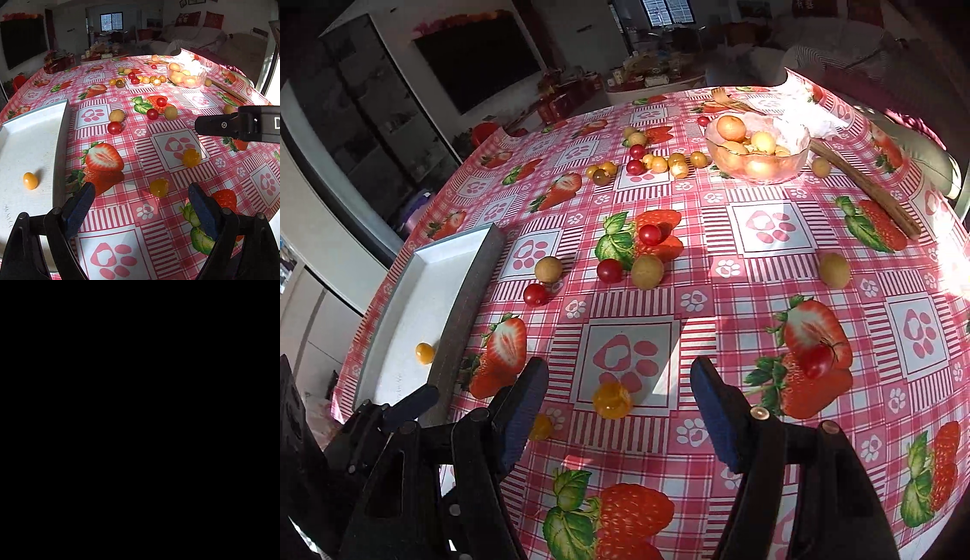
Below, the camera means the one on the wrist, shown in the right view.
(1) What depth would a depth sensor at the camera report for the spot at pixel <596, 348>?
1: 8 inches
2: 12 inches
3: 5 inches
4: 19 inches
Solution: 1
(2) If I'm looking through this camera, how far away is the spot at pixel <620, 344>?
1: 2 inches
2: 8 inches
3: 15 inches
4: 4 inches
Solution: 2
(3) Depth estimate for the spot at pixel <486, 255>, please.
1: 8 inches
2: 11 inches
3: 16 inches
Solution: 2
